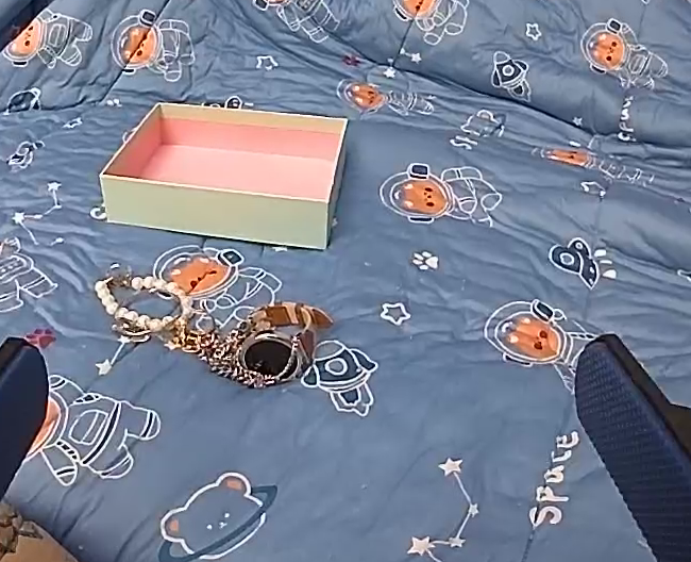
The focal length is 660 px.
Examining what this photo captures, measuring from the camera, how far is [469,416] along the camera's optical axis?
40.2cm

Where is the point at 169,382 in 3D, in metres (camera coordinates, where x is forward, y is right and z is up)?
(0.406, -0.110, -0.067)

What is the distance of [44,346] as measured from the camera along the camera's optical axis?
408 mm

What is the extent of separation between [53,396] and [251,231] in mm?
225

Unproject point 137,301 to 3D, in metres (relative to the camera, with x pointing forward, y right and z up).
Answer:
(0.472, -0.154, -0.019)

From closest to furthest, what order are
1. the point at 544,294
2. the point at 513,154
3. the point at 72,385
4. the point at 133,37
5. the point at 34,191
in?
the point at 72,385, the point at 544,294, the point at 34,191, the point at 513,154, the point at 133,37

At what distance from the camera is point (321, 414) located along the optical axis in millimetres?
397

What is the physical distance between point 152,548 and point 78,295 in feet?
0.733

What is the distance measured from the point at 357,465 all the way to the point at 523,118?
21.22 inches

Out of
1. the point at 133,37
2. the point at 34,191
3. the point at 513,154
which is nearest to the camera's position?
the point at 34,191

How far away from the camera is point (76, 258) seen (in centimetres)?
50.0

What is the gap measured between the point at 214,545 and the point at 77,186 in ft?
1.305

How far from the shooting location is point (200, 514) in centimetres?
33.1

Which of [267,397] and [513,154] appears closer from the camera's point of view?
[267,397]

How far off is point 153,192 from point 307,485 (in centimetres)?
29.1

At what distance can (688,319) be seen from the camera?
47.8 centimetres

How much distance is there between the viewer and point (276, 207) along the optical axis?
1.712 feet

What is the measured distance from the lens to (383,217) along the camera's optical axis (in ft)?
1.912

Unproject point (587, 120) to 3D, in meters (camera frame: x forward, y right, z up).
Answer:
(0.742, 0.297, 0.184)

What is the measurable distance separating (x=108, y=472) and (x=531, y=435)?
0.824 ft

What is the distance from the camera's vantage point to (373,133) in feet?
2.228

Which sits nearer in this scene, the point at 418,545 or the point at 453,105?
the point at 418,545

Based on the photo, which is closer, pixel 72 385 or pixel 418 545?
pixel 418 545
